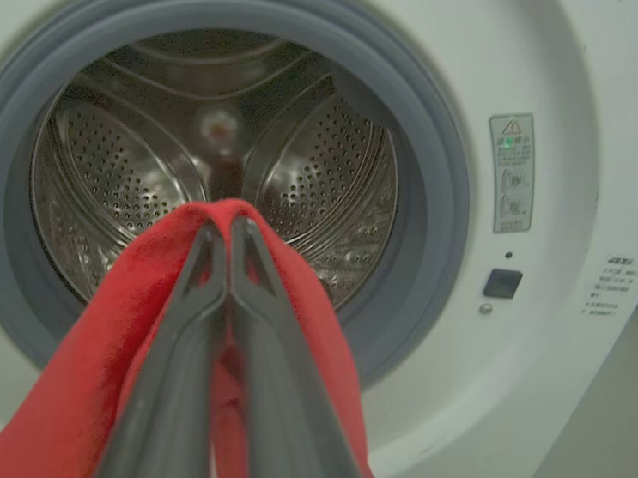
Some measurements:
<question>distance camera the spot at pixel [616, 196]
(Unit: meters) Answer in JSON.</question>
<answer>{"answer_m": 0.296}</answer>
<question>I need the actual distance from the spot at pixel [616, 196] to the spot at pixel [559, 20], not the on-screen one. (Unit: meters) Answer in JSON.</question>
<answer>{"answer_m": 0.120}</answer>
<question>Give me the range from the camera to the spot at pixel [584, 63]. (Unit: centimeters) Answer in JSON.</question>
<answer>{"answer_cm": 25.2}</answer>
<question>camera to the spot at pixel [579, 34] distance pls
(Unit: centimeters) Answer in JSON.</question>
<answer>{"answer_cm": 24.4}</answer>
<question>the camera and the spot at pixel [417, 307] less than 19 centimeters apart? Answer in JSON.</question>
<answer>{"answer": false}</answer>
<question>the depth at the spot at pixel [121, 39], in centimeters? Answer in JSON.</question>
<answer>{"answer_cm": 21.2}</answer>
